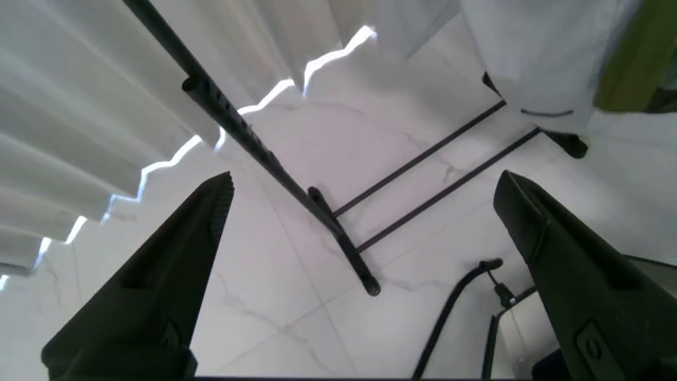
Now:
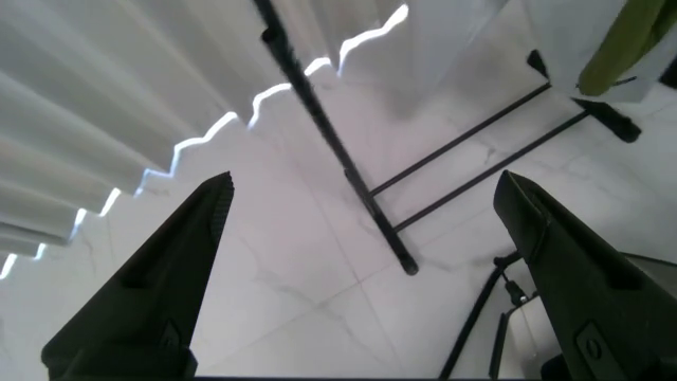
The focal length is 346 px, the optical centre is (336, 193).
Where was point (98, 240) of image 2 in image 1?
[64, 269]
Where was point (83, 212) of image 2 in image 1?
[47, 240]
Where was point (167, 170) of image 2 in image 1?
[134, 195]
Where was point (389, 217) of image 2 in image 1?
[352, 238]
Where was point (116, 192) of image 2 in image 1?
[82, 219]
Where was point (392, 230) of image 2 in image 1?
[355, 250]
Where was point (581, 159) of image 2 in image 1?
[534, 175]
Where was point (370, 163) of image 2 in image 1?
[333, 184]
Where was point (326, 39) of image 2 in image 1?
[287, 62]
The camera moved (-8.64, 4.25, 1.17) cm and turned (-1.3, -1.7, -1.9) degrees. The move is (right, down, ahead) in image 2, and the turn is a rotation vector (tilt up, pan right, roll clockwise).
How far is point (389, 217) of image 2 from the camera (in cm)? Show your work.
In image 1: (352, 238)
Lens distortion: small
Corrected for the turn = (352, 238) rotated by (1.3, 1.7, 1.9) degrees = (361, 231)
Shift in x = 361 − 389 = -28 px
Pixels from centre = 361 − 336 = 25 px
Depth = (focal length × move right − pixels from centre × move ahead) / shift = (346 × (-8.64) − 25 × 1.17) / (-28) = (-2989.44 − 29.25) / (-28) = -3018.69 / (-28) = 107.8 cm
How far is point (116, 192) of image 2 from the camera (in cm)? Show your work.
In image 1: (82, 219)
Lens distortion: small
Corrected for the turn = (82, 219) rotated by (1.3, 1.7, 1.9) degrees = (97, 203)
Shift in x = 97 − 116 = -19 px
Pixels from centre = 97 − 336 = -239 px
Depth = (focal length × move right − pixels from centre × move ahead) / shift = (346 × (-8.64) − (-239) × 1.17) / (-19) = (-2989.44 − (-279.63)) / (-19) = -2709.81 / (-19) = 142.6 cm
